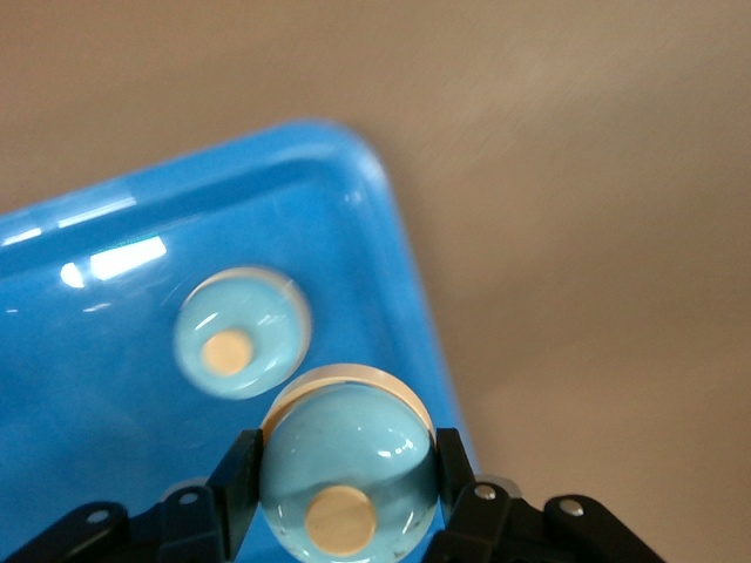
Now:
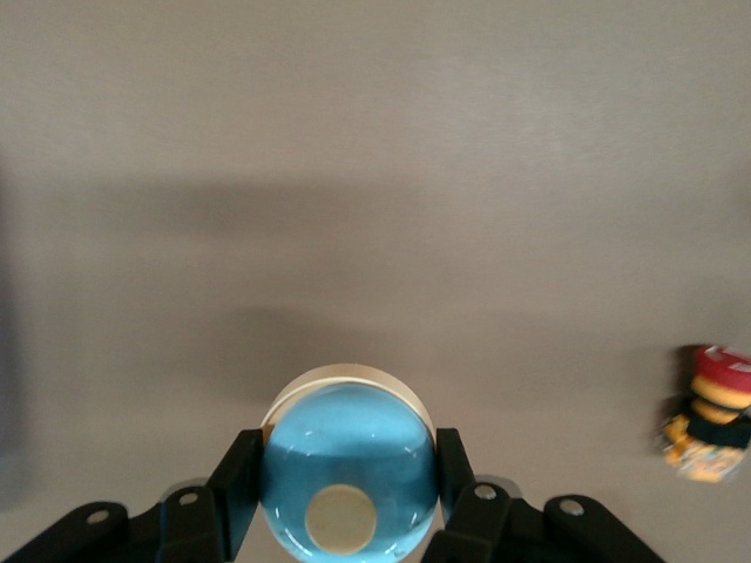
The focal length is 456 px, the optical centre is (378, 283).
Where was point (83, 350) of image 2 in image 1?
[540, 330]
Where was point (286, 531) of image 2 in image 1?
moved
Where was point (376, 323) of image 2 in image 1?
out of view
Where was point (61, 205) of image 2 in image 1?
[487, 176]
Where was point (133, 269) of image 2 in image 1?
[575, 215]
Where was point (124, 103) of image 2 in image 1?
[530, 36]
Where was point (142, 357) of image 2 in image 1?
[604, 311]
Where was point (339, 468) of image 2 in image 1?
moved
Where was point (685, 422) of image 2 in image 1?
out of view
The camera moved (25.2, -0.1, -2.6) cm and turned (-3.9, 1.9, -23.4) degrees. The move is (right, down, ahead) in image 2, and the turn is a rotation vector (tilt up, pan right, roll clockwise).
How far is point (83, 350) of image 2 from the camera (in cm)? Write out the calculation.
In image 1: (540, 330)
Lens distortion: small
Corrected for the turn = (540, 330) rotated by (3.9, -1.9, 23.4) degrees = (497, 356)
Disparity in x = 497 − 83 = 414 px
Pixels from centre = 497 − 378 = 119 px
Depth = (focal length × move right − pixels from centre × move ahead) / disparity = (456 × 25.2 − 119 × (-2.6)) / 414 = (11491.2 − (-309.4)) / 414 = 11800.6 / 414 = 28.5 cm
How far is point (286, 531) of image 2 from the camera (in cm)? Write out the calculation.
In image 1: it moved, so can't triangulate
Depth by eye ≈ 13.4 cm
